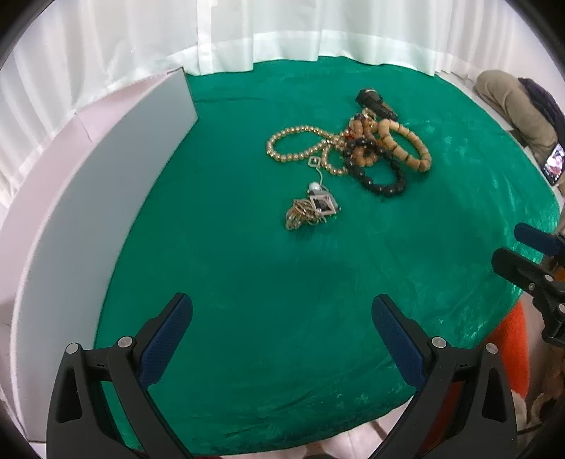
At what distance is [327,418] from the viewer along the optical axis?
108 millimetres

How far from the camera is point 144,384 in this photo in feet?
0.165

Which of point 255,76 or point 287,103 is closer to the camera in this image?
point 287,103

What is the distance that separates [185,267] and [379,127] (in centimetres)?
27.0

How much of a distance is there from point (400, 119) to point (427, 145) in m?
0.067

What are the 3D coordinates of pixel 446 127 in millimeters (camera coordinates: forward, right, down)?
(271, 301, -193)

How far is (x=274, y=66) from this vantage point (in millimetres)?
412

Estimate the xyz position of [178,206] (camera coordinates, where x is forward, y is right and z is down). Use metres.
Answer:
(0.214, -0.109, -0.030)

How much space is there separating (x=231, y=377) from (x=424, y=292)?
16.6 centimetres

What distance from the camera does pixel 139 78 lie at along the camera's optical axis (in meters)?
0.381

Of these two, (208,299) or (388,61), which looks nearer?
(208,299)

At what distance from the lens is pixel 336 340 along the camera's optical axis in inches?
5.48

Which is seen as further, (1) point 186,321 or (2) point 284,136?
(2) point 284,136

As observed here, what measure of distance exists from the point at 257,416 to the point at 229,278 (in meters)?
0.112

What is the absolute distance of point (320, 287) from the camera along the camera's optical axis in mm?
161

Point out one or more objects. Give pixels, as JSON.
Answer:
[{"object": "pearl strand", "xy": [293, 144]}, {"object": "black bead bracelet", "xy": [385, 177]}]

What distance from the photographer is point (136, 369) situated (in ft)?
0.170

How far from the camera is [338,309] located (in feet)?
0.495
